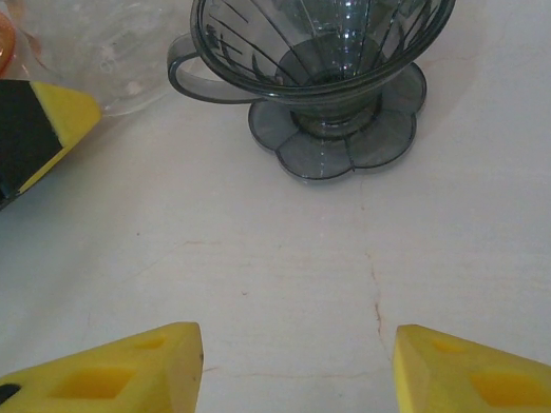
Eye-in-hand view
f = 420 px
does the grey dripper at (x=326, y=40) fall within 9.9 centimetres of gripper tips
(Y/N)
N
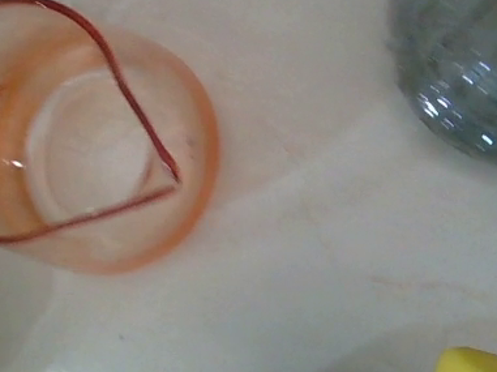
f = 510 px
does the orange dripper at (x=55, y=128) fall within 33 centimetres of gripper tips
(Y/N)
Y
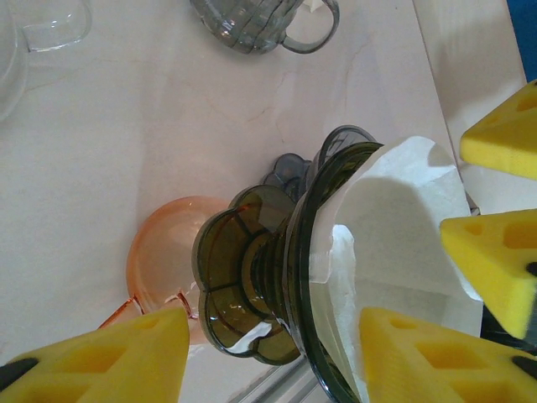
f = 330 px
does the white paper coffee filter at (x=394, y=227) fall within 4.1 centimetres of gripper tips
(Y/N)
N
